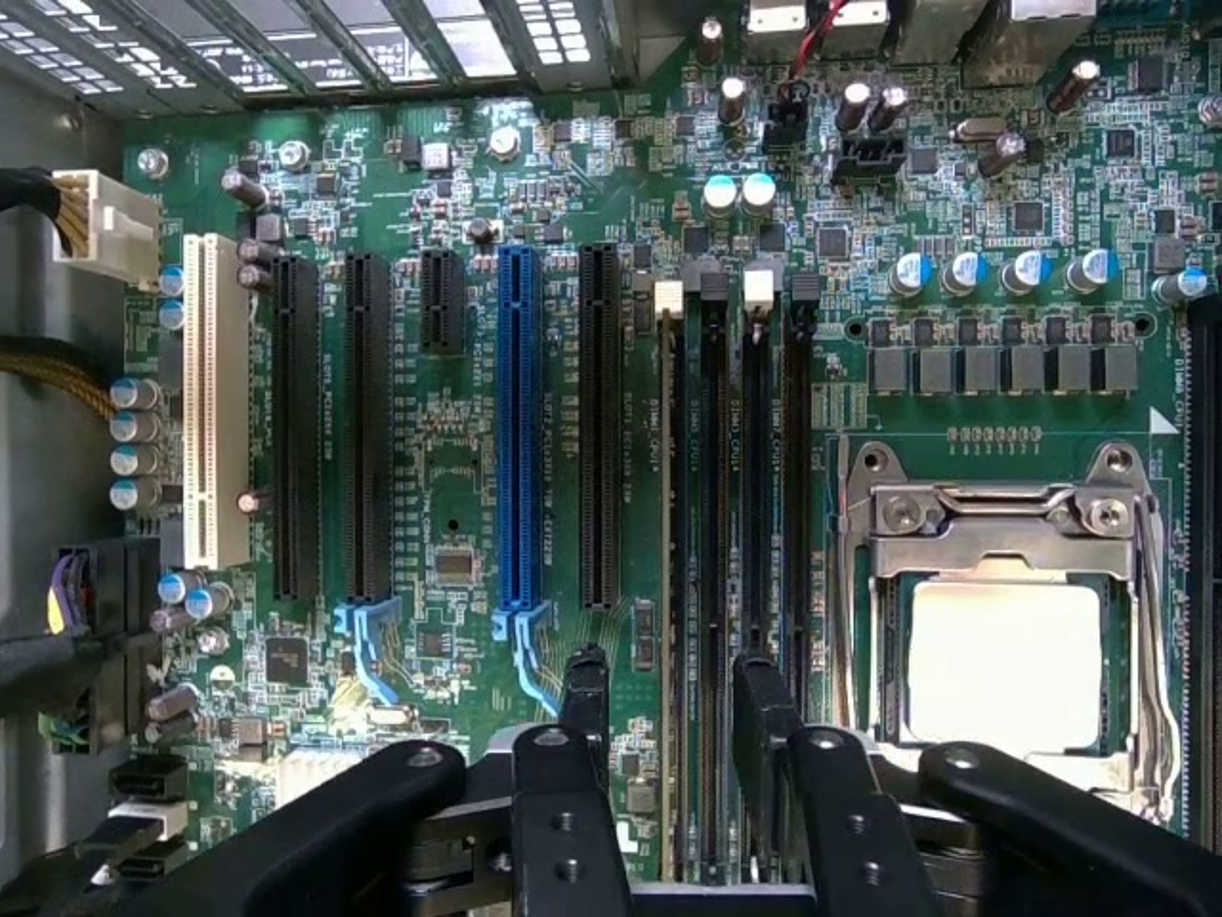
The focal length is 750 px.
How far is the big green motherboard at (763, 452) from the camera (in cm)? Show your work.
Physical span ≈ 26.3 cm
Opposite edges: (163, 465), (1184, 443)
Span in the image = sqrt((1184 - 163)^2 + (465 - 443)^2) = 1021 px
Distance = focal length * physical span / span in the image = 750 * 26.3 / 1021 = 19.3 cm
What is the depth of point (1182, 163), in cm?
17.7
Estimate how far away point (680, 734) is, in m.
0.19
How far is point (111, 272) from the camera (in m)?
0.20
